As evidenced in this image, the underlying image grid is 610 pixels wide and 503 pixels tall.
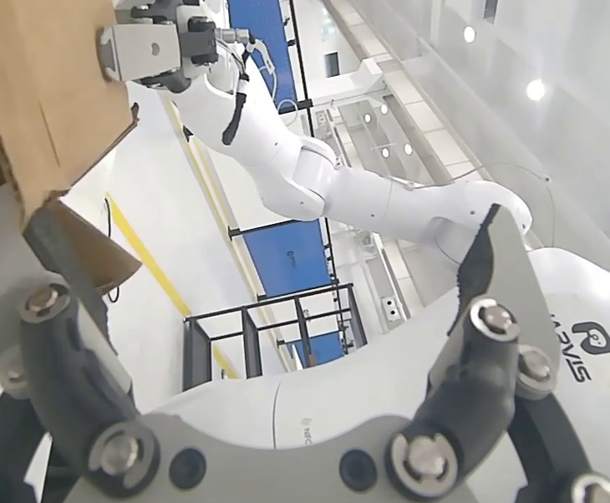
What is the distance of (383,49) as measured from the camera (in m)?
6.378

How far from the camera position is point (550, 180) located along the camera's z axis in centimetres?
462.4

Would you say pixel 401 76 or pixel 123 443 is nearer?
pixel 123 443

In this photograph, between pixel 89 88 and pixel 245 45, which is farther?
pixel 245 45

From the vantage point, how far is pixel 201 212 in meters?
3.461

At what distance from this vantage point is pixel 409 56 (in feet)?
20.153

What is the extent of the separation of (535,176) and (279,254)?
313.4 cm

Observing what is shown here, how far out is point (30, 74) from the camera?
87mm

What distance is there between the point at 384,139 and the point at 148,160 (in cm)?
464.8

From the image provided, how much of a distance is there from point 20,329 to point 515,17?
537.7 centimetres

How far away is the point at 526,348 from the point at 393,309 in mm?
5459

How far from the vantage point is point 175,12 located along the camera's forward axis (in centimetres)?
17.3

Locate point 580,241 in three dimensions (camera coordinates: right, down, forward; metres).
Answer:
(3.019, -0.114, 4.521)

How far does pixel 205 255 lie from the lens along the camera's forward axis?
3265 millimetres

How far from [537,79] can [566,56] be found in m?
0.427

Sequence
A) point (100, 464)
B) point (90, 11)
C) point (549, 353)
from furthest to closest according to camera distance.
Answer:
point (90, 11) → point (549, 353) → point (100, 464)

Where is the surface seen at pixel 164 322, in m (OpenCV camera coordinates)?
(-0.774, 0.388, 2.227)

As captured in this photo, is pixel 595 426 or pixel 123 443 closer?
pixel 123 443

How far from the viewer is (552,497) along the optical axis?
0.071m

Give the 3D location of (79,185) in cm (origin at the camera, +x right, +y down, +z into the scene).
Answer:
(-30.4, -8.7, 51.1)

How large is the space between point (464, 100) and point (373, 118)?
147.2 cm

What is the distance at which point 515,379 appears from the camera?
7.6 cm

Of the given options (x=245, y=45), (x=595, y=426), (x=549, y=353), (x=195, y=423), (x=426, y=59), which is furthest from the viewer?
(x=426, y=59)
